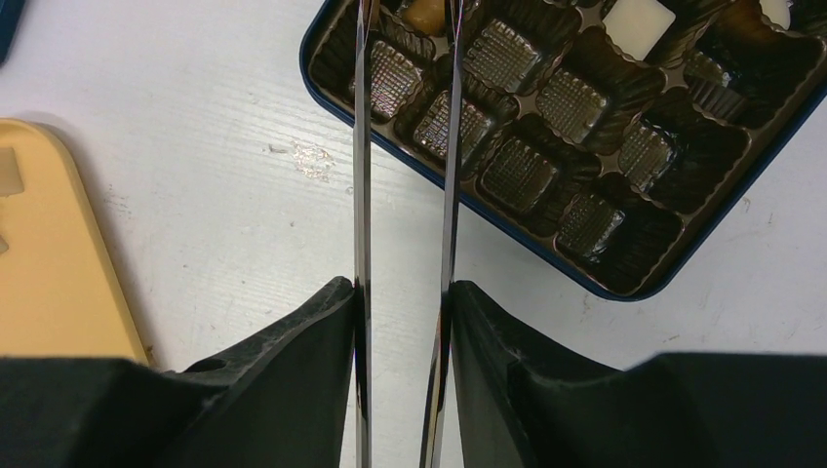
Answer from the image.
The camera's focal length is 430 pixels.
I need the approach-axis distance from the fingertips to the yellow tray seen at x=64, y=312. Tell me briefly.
46 mm along the approach axis.
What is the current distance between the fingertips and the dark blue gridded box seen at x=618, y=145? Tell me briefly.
112 mm.
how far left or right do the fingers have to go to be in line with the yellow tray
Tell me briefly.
About 209 mm to the left, I think.
